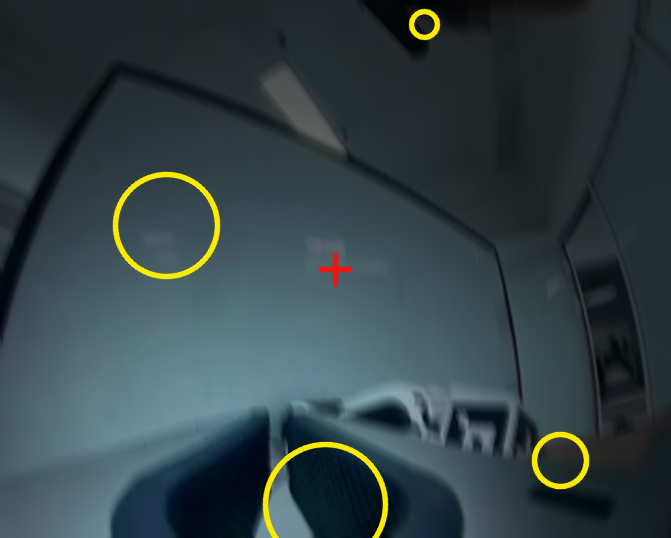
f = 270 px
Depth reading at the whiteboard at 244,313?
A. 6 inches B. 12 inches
B.
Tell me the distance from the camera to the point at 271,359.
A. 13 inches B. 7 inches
A.
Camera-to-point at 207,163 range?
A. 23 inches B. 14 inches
B.
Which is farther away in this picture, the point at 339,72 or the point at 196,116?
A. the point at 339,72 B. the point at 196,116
A.
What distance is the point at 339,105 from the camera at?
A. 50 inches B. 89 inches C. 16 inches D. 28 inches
B.
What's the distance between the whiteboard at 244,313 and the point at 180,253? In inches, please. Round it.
4 inches
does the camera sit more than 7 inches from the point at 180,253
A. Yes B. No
A.
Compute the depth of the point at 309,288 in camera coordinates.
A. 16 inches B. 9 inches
A.
